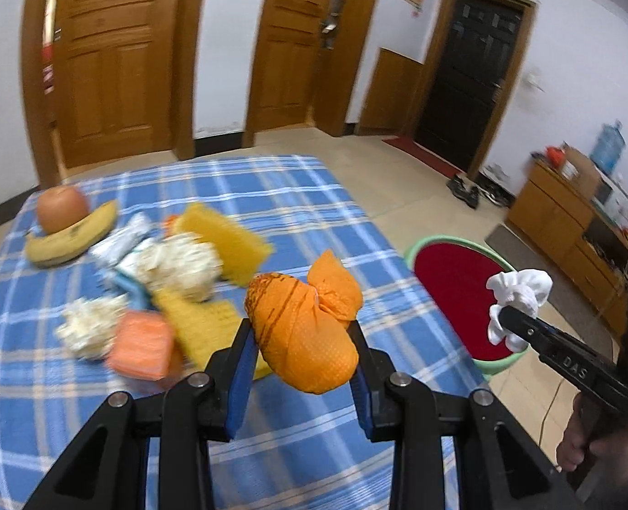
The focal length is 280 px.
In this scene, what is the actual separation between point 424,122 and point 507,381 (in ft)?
8.922

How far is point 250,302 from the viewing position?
11.0 cm

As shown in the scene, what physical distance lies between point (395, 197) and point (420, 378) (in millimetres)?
1592

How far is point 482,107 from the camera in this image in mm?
2089

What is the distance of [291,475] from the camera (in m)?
0.151

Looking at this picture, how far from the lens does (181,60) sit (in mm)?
1104

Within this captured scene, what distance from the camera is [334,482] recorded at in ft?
0.497

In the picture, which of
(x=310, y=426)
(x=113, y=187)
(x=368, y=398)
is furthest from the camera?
(x=113, y=187)

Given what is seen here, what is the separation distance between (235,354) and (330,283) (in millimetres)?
48

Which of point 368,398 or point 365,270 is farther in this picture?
point 365,270

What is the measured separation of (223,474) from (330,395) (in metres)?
0.106

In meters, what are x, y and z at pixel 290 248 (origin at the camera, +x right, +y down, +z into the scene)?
(-0.026, -0.007, 0.317)

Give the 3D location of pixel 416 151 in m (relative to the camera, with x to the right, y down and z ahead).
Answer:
(1.033, -1.039, 2.550)

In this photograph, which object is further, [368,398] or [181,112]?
[181,112]

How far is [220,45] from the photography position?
117.2cm

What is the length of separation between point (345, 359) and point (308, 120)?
2.700 metres

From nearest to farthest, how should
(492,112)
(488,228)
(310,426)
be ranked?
(310,426), (488,228), (492,112)

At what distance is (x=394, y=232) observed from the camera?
1.395m

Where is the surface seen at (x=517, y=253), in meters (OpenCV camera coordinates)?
(1.390, -0.008, 1.540)

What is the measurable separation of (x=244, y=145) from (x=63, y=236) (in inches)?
68.07

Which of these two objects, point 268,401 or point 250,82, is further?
point 250,82

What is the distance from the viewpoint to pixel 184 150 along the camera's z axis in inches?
59.10

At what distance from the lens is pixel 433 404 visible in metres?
0.063
